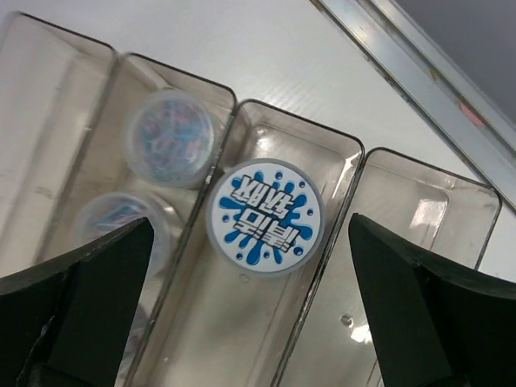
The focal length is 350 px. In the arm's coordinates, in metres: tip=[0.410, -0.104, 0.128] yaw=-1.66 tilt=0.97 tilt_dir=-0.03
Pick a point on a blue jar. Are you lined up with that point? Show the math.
Blue jar: at (264, 216)
Spot straight below the gripper: (258, 223)
Gap right in the picture: about 0.003 m
Gap up in the picture: about 0.003 m
Picture right, in the arm's axes = (cos(yaw), sin(yaw)) = (cos(-1.66), sin(-1.66)) = (-0.089, -0.996)
Picture up, in the arm's axes = (-sin(yaw), cos(yaw)) = (0.996, -0.089)
Move = gap right * picture right + gap up * picture up = 0.003 * (-0.089, -0.996) + 0.003 * (0.996, -0.089) = (0.003, -0.003) m
Target = tip + move = (0.410, -0.104) + (0.003, -0.003) = (0.413, -0.107) m
Length of the move = sqrt(0.003^2 + (-0.003)^2) = 0.004 m
Lined up (within 0.02 m)? 0.004 < 0.02, so yes
